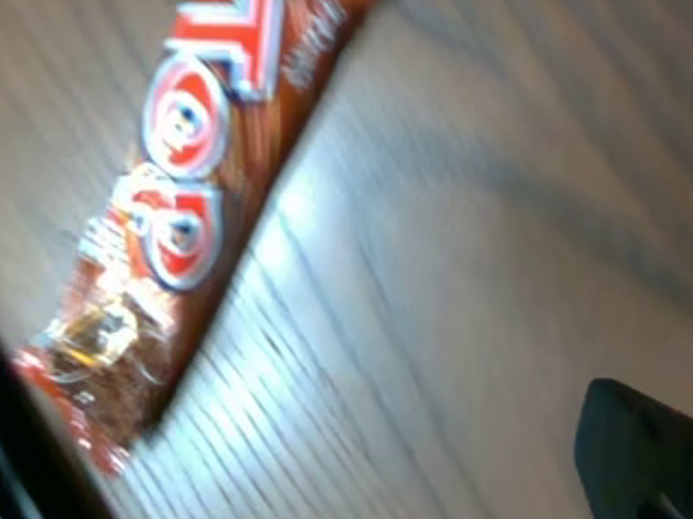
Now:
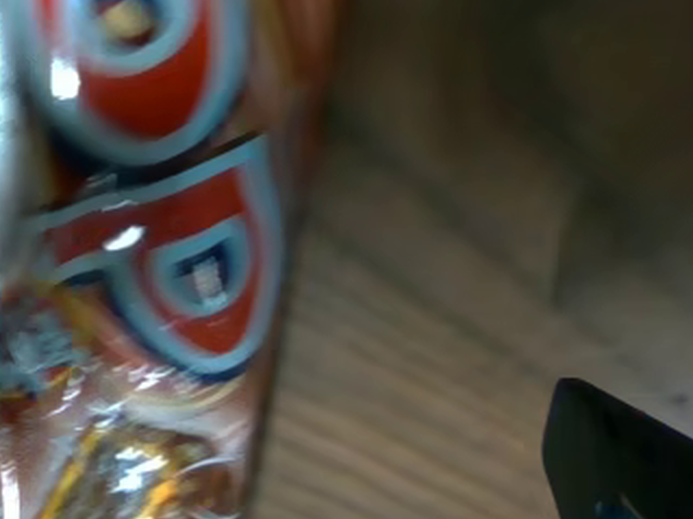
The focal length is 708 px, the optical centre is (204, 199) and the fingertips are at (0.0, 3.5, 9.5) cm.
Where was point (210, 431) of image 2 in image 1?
[159, 319]
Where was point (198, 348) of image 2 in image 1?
[166, 269]
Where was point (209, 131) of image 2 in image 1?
[200, 176]
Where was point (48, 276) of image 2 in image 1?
[121, 207]
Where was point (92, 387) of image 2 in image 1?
[120, 272]
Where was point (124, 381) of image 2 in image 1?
[134, 275]
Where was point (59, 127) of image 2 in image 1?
[144, 152]
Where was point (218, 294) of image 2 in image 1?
[183, 249]
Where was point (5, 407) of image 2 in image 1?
[84, 264]
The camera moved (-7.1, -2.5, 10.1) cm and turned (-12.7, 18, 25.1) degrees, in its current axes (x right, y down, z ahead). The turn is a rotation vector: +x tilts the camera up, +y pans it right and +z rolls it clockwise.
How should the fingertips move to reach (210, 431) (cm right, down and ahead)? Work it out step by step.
In image 1: (159, 319)
Lens distortion: small
Corrected for the turn = (159, 319) rotated by (12.7, -18, -25.1) degrees = (-43, 225)
Disparity in x = -43 − 210 = -253 px
Pixels from centre = -43 − 204 = -247 px
Depth = (focal length × move right − pixels from centre × move ahead) ÷ disparity = (708 × (-7.1) − (-247) × 10.1) ÷ (-253) = (-5026.8 − (-2494.7)) ÷ (-253) = -2532.1 ÷ (-253) = 10.0 cm
Right of the camera = (x − centre x) × depth ÷ focal length = (210 − 204) × 10.0 ÷ 708 = 0.1 cm
Down from the camera = (y − centre y) × depth ÷ focal length = (431 − 199) × 10.0 ÷ 708 = 3.3 cm
Offset = (right, down, depth) − fingertips = (0.1, 3.3, 10.0) − (0.0, 3.5, 9.5) = (0.1, -0.2, 0.5) cm
Is that point where the fingertips would close? maybe
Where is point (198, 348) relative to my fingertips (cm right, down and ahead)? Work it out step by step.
In image 1: (166, 269)
Lens distortion: small
Corrected for the turn = (166, 269) rotated by (12.7, -18, -25.1) degrees = (-61, 176)
Disparity in x = -61 − 198 = -259 px
Pixels from centre = -61 − 204 = -265 px
Depth = (focal length × move right − pixels from centre × move ahead) ÷ disparity = (708 × (-7.1) − (-265) × 10.1) ÷ (-259) = (-5026.8 − (-2676.5)) ÷ (-259) = -2350.3 ÷ (-259) = 9.1 cm
Right of the camera = (x − centre x) × depth ÷ focal length = (198 − 204) × 9.1 ÷ 708 = -0.1 cm
Down from the camera = (y − centre y) × depth ÷ focal length = (348 − 199) × 9.1 ÷ 708 = 1.9 cm
Offset = (right, down, depth) − fingertips = (-0.1, 1.9, 9.1) − (0.0, 3.5, 9.5) = (-0.1, -1.6, -0.4) cm
Is that point where the fingertips would close? maybe
